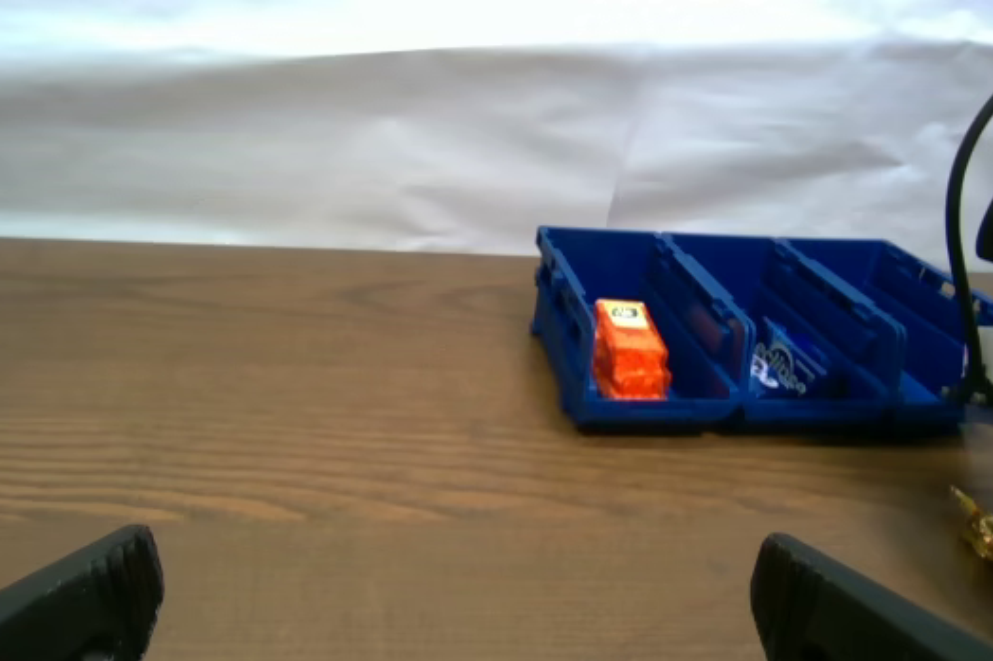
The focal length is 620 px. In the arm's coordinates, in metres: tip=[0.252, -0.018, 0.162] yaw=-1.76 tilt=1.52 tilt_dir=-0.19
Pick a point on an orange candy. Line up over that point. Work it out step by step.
Orange candy: pixel (631, 351)
Where the gripper would land: below the image
Error right in the image ≈ 0.115 m
Error up in the image ≈ 0.291 m
Image right, in the arm's axes = (cos(yaw), sin(yaw)) = (cos(-1.76), sin(-1.76)) = (-0.188, -0.982)
Image up, in the arm's axes = (-sin(yaw), cos(yaw)) = (0.982, -0.188)
Move = error right * image right + error up * image up = 0.115 * (-0.188, -0.982) + 0.291 * (0.982, -0.188) = (0.264, -0.168) m
Goal = tip + move = (0.252, -0.018) + (0.264, -0.168) = (0.516, -0.186) m
Distance to move = sqrt(0.264^2 + (-0.168)^2) = 0.313 m
Lined up to begin with (within 0.02 m)? 0.313 >= 0.02, so no
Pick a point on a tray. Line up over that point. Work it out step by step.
Tray: pixel (561, 332)
Where the gripper would land: below the image
Error right in the image ≈ 0.069 m
Error up in the image ≈ 0.302 m
Image right, in the arm's axes = (cos(yaw), sin(yaw)) = (cos(-1.76), sin(-1.76)) = (-0.188, -0.982)
Image up, in the arm's axes = (-sin(yaw), cos(yaw)) = (0.982, -0.188)
Move = error right * image right + error up * image up = 0.069 * (-0.188, -0.982) + 0.302 * (0.982, -0.188) = (0.284, -0.125) m
Goal = tip + move = (0.252, -0.018) + (0.284, -0.125) = (0.536, -0.143) m
Distance to move = sqrt(0.284^2 + (-0.125)^2) = 0.310 m
Lined up to begin with (within 0.02 m)? 0.310 >= 0.02, so no
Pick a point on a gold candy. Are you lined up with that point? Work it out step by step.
Gold candy: pixel (984, 527)
Where the gripper would land: below the image
Error right in the image ≈ 0.293 m
Error up in the image ≈ 0.187 m
Image right, in the arm's axes = (cos(yaw), sin(yaw)) = (cos(-1.76), sin(-1.76)) = (-0.188, -0.982)
Image up, in the arm's axes = (-sin(yaw), cos(yaw)) = (0.982, -0.188)
Move = error right * image right + error up * image up = 0.293 * (-0.188, -0.982) + 0.187 * (0.982, -0.188) = (0.129, -0.323) m
Goal = tip + move = (0.252, -0.018) + (0.129, -0.323) = (0.381, -0.341) m
Distance to move = sqrt(0.129^2 + (-0.323)^2) = 0.348 m
Lined up (within 0.02 m)? 0.348 >= 0.02, so no
